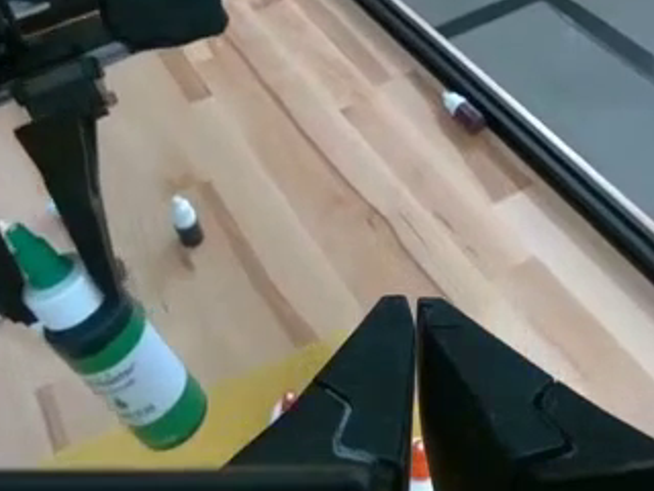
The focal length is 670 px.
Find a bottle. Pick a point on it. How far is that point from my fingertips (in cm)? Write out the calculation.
Where the fingertips would meet: at (425, 331), depth ≈ 10.9 cm
Bottle: at (103, 334), depth ≈ 25.2 cm
Forward = object depth - fingertip depth = 25.2 - 10.9 = 14.3 cm
Right of the fingertips ≈ -10.8 cm
Down from the fingertips ≈ 2.6 cm
Straight-line distance = √(forward² + right² + down²) = √(14.3² + (-10.8)² + 2.6²) = 18.1 cm
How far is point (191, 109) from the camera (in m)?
0.61
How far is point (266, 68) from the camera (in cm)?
64.2
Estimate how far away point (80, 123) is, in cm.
22.1
